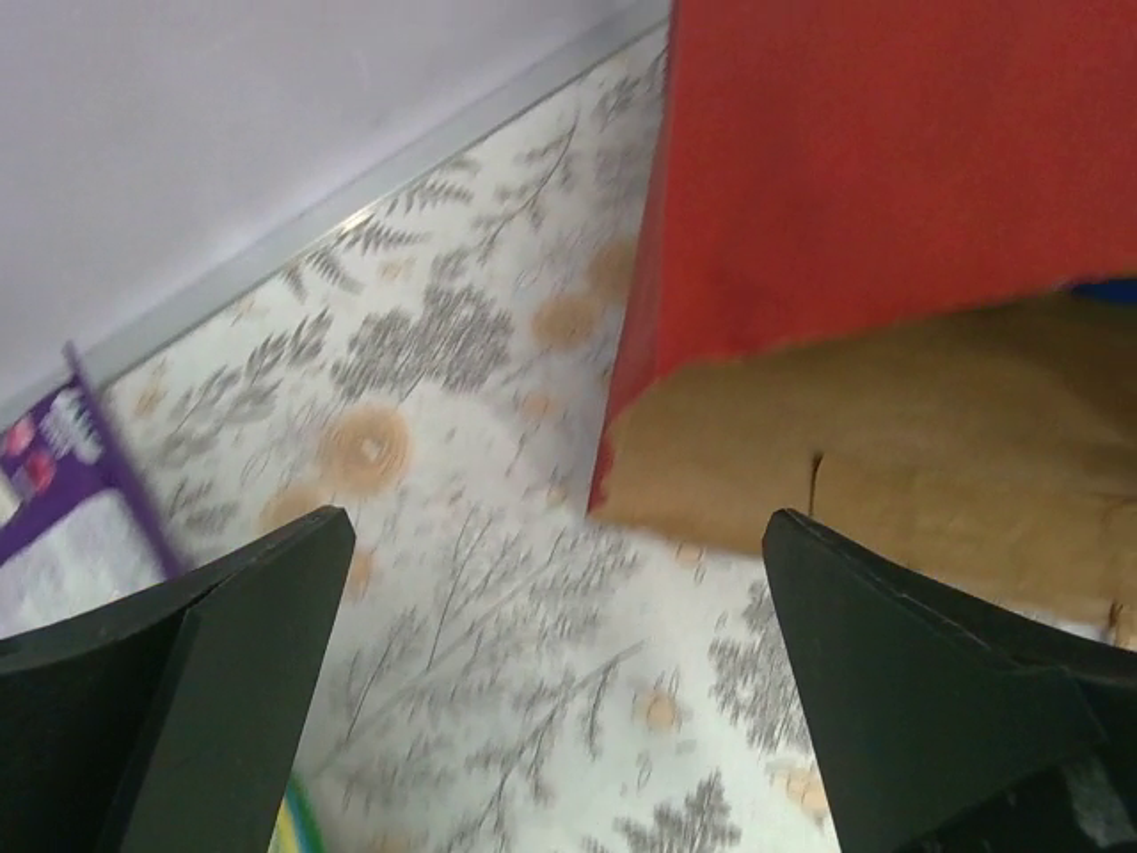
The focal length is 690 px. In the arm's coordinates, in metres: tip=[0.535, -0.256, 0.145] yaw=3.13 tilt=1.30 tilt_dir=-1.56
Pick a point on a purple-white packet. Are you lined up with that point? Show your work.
Purple-white packet: at (84, 542)
Where the gripper would land if lowered vertically: (584, 622)
Offset right in the picture: about -0.195 m
Offset up in the picture: about 0.027 m
Picture right, in the arm's axes = (cos(yaw), sin(yaw)) = (cos(3.13), sin(3.13)) = (-1.000, 0.012)
Picture up, in the arm's axes = (-sin(yaw), cos(yaw)) = (-0.012, -1.000)
Move = offset right * picture right + offset up * picture up = -0.195 * (-1.000, 0.012) + 0.027 * (-0.012, -1.000) = (0.195, -0.029) m
Goal = tip + move = (0.535, -0.256) + (0.195, -0.029) = (0.730, -0.285) m
Distance to move = sqrt(0.195^2 + (-0.029)^2) = 0.197 m
Lined up (within 0.02 m)? 0.197 >= 0.02, so no
